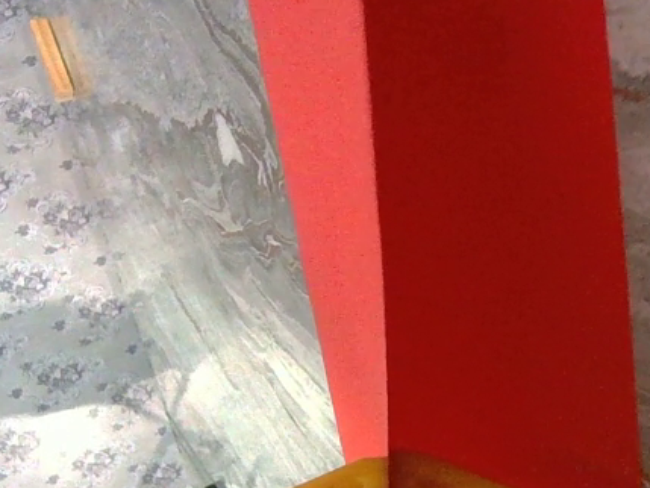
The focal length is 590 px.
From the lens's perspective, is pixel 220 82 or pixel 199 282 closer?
pixel 220 82

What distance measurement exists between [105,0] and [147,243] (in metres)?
0.177

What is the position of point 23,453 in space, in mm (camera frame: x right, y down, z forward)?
(-345, 242, 705)

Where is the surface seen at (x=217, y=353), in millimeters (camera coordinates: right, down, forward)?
(-60, 62, 337)

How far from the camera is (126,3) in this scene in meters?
0.262

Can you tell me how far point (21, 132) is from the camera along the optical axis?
26.60 inches

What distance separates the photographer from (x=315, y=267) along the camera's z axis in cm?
16.5

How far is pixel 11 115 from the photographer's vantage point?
671mm

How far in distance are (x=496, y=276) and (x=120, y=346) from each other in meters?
0.725

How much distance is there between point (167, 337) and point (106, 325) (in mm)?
257

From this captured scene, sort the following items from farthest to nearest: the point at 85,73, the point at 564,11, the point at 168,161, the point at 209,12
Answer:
1. the point at 85,73
2. the point at 168,161
3. the point at 209,12
4. the point at 564,11

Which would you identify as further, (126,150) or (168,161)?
(126,150)

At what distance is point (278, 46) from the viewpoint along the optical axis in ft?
0.465

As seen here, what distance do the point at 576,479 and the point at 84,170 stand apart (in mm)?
651

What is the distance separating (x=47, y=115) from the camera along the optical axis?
68.5 centimetres

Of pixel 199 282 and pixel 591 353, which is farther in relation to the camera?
pixel 199 282

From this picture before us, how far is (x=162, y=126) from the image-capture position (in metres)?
0.277

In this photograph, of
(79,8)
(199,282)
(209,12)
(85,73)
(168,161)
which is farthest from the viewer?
(85,73)

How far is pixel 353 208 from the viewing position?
0.130 metres

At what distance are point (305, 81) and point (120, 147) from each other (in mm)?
296

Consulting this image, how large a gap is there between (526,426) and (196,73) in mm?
168

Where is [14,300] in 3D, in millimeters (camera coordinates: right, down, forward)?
(-343, 64, 688)

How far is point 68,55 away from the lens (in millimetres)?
474
